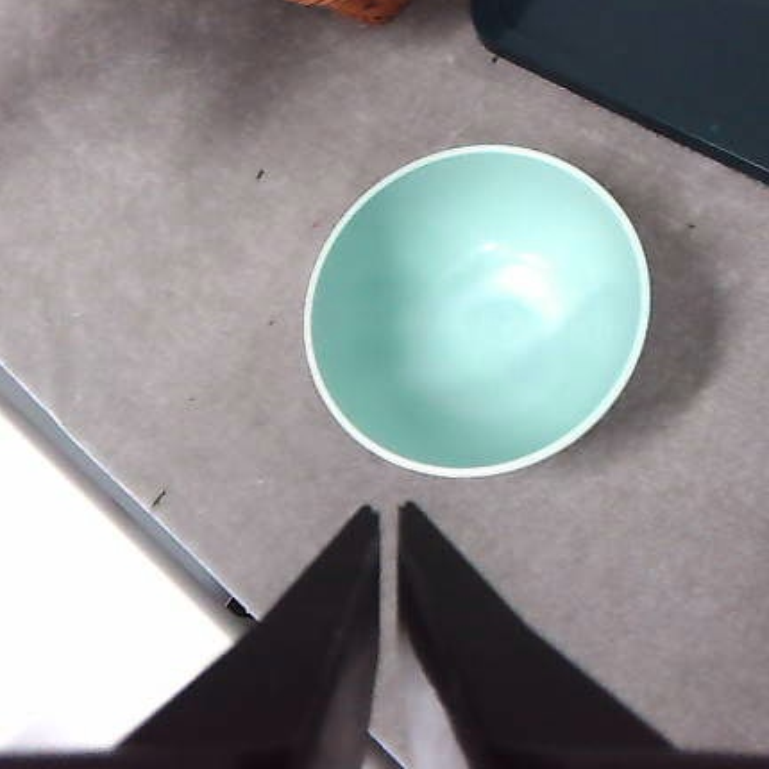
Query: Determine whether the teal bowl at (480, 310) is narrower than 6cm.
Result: Nope.
